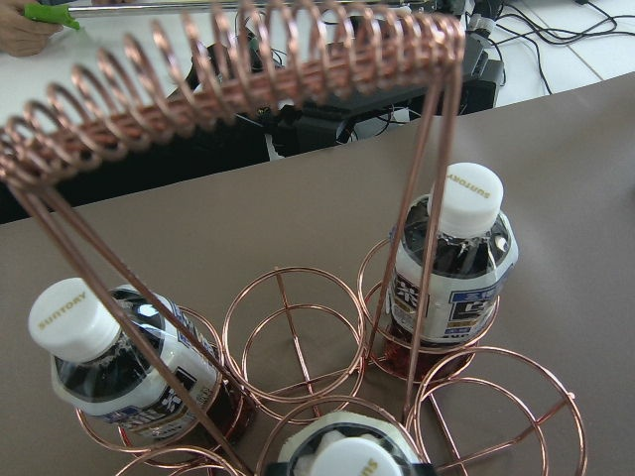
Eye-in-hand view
How much distance separates the camera from point (x=6, y=147)?
Answer: 3.3 in
Camera-wise, point (x=348, y=381) or point (x=79, y=302), which is closer?
Answer: point (x=79, y=302)
From where the camera sits, does point (x=161, y=242) lie nearer than point (x=439, y=320)?
Answer: no
